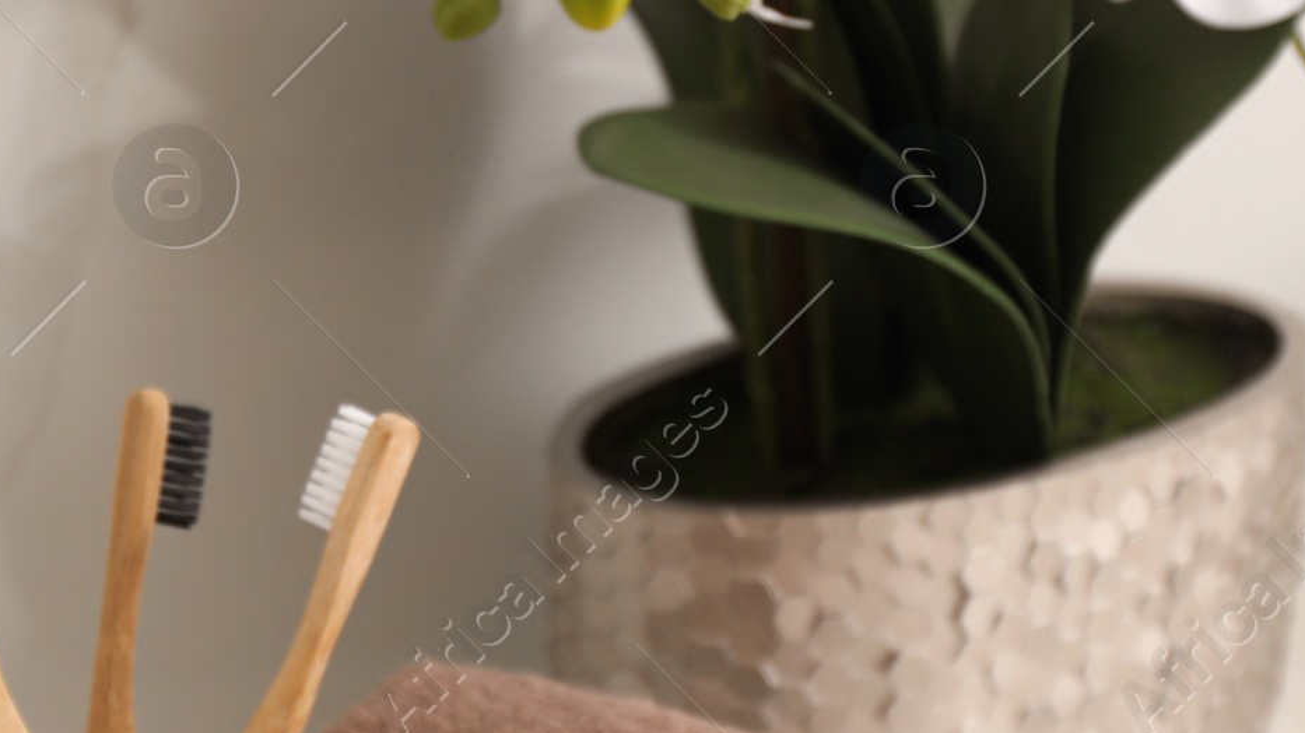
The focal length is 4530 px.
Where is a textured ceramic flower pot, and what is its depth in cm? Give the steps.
Position in the image: (972, 598)
Opposite edges: (550, 611), (1301, 578)
Apparent size = sqrt((1301 - 550)**2 + (611 - 578)**2) = 752 px
Physical size ~ 17.8 cm
Depth = focal length * physical size / apparent size = 4530 * 17.8 / 752 = 107.2 cm
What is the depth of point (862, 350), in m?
1.155
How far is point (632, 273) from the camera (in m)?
1.206
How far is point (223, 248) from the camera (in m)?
1.098
